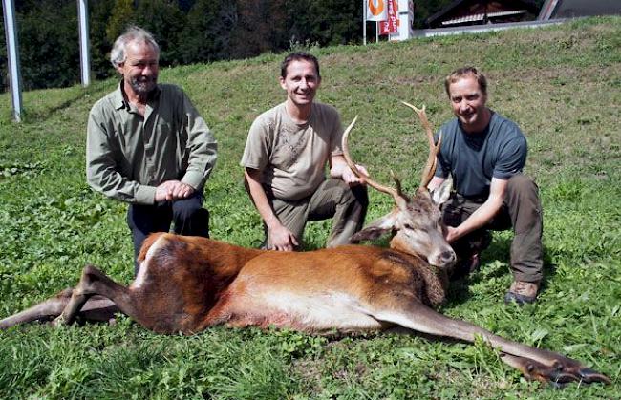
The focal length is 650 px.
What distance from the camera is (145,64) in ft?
16.9

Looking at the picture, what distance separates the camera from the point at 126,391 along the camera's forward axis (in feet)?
11.5

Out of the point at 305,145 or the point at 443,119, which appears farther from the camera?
the point at 443,119

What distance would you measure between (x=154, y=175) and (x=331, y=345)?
2.21 metres

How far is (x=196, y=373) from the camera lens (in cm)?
375

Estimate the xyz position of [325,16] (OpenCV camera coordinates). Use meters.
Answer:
(1.14, -14.08, 49.78)

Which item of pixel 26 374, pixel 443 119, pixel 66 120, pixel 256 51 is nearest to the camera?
pixel 26 374

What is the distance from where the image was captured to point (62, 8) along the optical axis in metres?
48.7

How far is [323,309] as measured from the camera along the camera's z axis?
4.40 m

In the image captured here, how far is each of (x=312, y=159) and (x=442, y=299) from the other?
70.6 inches

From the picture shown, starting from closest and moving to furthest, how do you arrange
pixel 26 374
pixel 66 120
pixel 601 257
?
pixel 26 374 < pixel 601 257 < pixel 66 120

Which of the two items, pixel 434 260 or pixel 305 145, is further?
pixel 305 145

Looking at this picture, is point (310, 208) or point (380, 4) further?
point (380, 4)

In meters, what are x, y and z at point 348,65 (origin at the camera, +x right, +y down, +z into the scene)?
(1.03, -3.67, 17.69)

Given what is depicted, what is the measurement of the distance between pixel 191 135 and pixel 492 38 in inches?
570

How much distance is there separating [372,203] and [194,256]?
4.18m

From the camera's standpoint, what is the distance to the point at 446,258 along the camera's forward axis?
4758mm

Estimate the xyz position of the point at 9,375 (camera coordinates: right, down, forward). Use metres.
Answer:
(-1.69, 0.99, 3.64)

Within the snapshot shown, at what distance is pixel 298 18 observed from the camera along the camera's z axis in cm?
5003

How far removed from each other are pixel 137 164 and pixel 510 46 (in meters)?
14.1

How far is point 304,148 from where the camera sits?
5.81m

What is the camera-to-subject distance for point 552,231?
625cm

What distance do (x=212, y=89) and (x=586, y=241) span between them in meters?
12.8
